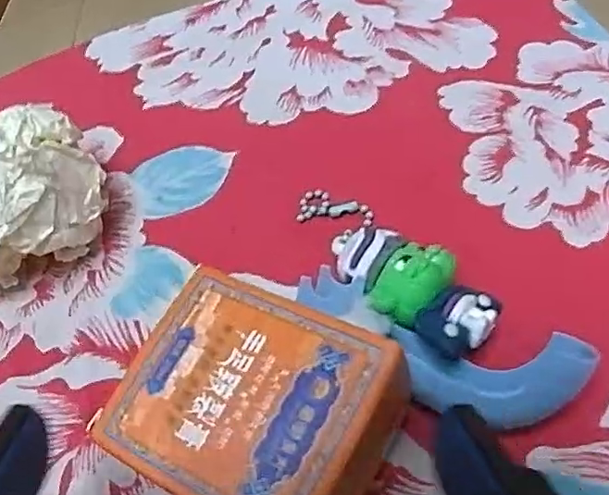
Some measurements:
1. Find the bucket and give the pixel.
not found
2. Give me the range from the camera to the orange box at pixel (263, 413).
3.9 in
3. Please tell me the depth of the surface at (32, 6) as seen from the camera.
58.3 in
